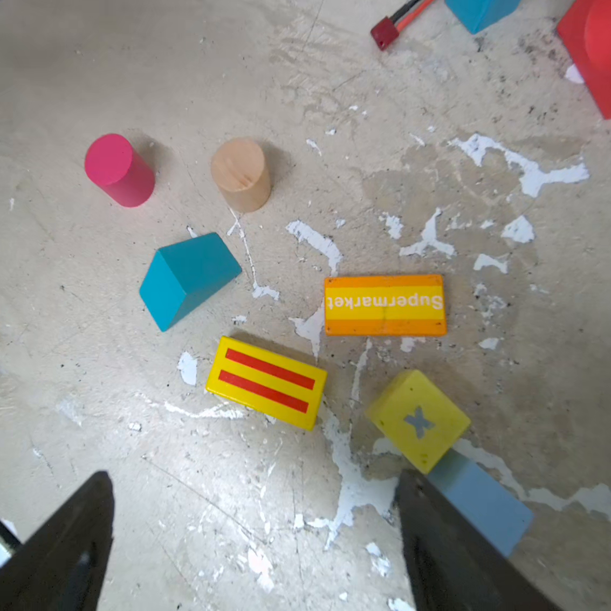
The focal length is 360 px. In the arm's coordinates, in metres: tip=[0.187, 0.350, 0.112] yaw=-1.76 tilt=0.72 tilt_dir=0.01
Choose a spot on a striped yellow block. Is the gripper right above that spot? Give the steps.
Striped yellow block: pixel (266, 382)
Where the gripper would land: (282, 434)
Gap right in the picture ≈ -0.007 m
Gap up in the picture ≈ 0.025 m
Picture right, in the arm's axes = (cos(yaw), sin(yaw)) = (cos(-1.76), sin(-1.76)) = (-0.188, -0.982)
Picture up, in the arm's axes = (-sin(yaw), cos(yaw)) = (0.982, -0.188)
Move = gap right * picture right + gap up * picture up = -0.007 * (-0.188, -0.982) + 0.025 * (0.982, -0.188) = (0.026, 0.002) m
New position = tip + move = (0.187, 0.350) + (0.026, 0.002) = (0.213, 0.352) m
Distance to move = sqrt(0.026^2 + 0.002^2) = 0.026 m
Lined up (within 0.02 m)? 0.026 >= 0.02, so no
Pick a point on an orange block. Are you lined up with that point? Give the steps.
Orange block: pixel (385, 306)
Where the gripper would land: (282, 434)
Gap right in the picture ≈ 0.055 m
Gap up in the picture ≈ 0.060 m
Picture right, in the arm's axes = (cos(yaw), sin(yaw)) = (cos(-1.76), sin(-1.76)) = (-0.188, -0.982)
Picture up, in the arm's axes = (-sin(yaw), cos(yaw)) = (0.982, -0.188)
Move = gap right * picture right + gap up * picture up = 0.055 * (-0.188, -0.982) + 0.060 * (0.982, -0.188) = (0.049, -0.065) m
New position = tip + move = (0.187, 0.350) + (0.049, -0.065) = (0.236, 0.285) m
Distance to move = sqrt(0.049^2 + (-0.065)^2) = 0.081 m
Lined up (within 0.02 m)? 0.081 >= 0.02, so no
